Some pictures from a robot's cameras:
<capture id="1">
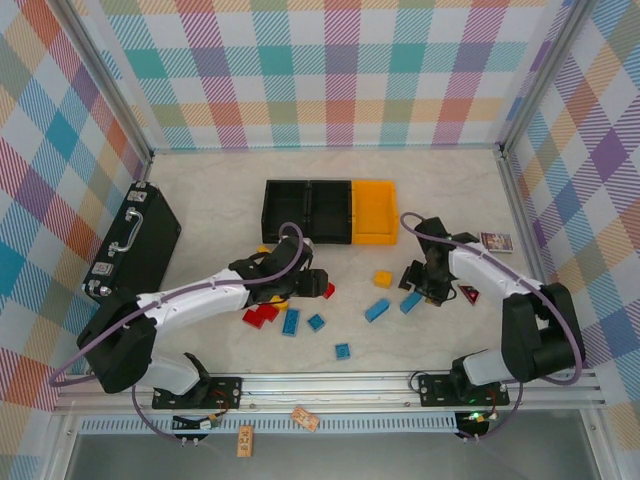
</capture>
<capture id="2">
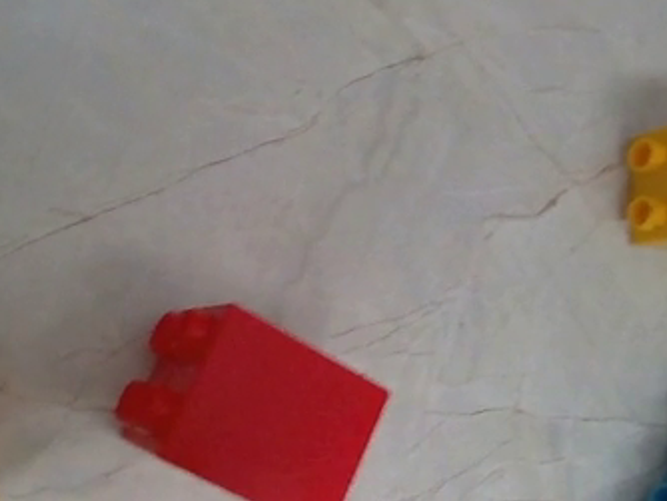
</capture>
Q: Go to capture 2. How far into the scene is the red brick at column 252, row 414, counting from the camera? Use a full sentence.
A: The camera's distance to the red brick at column 252, row 414 comes out to 5.6 inches.
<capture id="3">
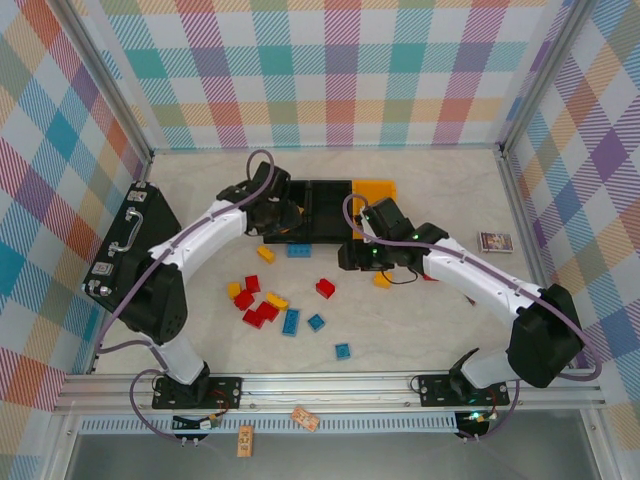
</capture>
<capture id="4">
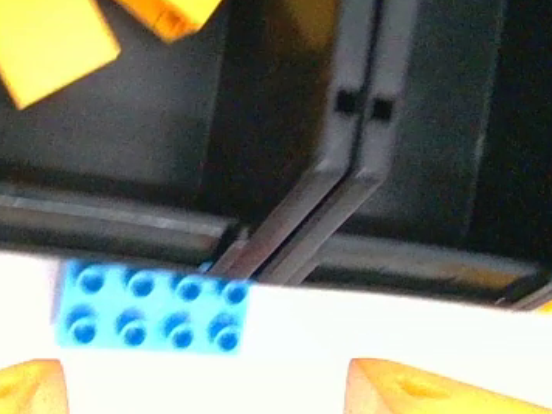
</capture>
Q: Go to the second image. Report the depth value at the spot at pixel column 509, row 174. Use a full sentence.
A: The spot at pixel column 509, row 174 lies at roughly 8.6 inches from the camera.
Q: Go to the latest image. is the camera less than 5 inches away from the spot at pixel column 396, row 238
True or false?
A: false
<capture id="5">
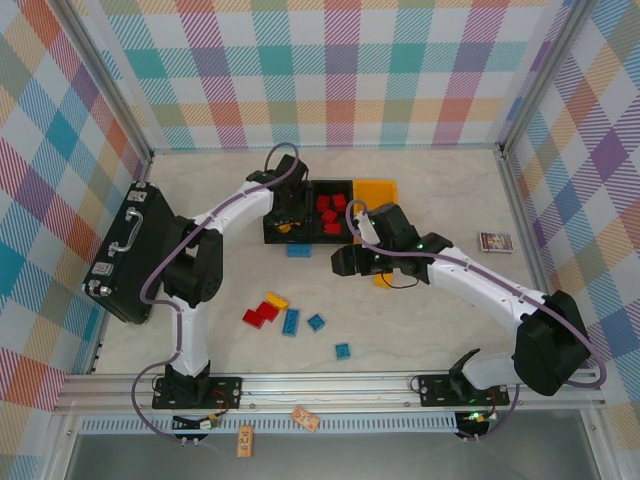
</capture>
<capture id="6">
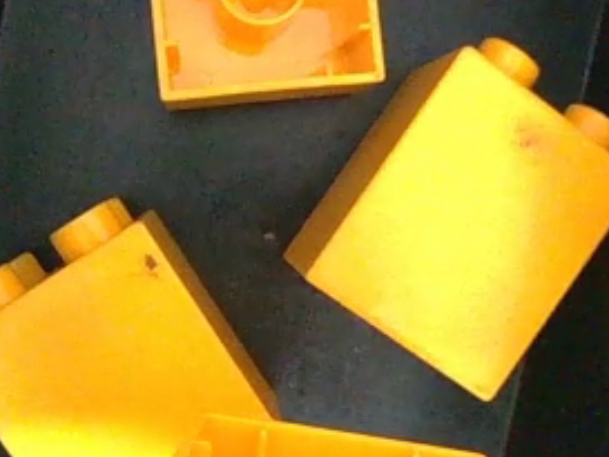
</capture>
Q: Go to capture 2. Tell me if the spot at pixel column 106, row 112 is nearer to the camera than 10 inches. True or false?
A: true
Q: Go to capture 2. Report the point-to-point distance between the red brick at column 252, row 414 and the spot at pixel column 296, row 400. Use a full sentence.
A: The Euclidean distance from the red brick at column 252, row 414 to the spot at pixel column 296, row 400 measures 0.4 inches.
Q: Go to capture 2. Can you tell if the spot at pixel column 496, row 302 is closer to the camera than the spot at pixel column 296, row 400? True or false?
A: false
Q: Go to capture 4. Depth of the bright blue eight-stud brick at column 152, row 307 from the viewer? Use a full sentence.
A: The depth of the bright blue eight-stud brick at column 152, row 307 is 7.7 inches.
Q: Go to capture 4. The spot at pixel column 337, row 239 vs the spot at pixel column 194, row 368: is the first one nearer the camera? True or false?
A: true
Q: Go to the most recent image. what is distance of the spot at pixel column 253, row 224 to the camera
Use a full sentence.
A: The camera sees the spot at pixel column 253, row 224 at a depth of 5.8 inches.
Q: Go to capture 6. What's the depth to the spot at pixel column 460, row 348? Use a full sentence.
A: The depth at the spot at pixel column 460, row 348 is 4.7 inches.
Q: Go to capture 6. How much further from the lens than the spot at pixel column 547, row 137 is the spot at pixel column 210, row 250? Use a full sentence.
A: Taking the spot at pixel column 547, row 137 as the reference, the spot at pixel column 210, row 250 is farther away by 1.1 inches.
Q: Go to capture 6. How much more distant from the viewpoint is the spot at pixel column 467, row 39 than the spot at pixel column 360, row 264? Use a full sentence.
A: The spot at pixel column 467, row 39 sits deeper in the scene than the spot at pixel column 360, row 264, by 1.2 inches.
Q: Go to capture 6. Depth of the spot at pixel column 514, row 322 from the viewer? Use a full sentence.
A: The depth at the spot at pixel column 514, row 322 is 4.7 inches.
